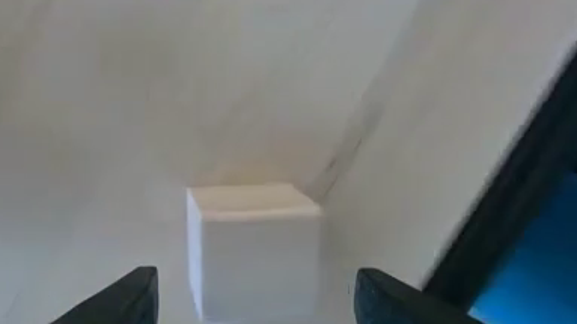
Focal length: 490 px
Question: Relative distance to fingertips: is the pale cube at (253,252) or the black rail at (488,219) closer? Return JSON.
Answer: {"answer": "pale cube"}

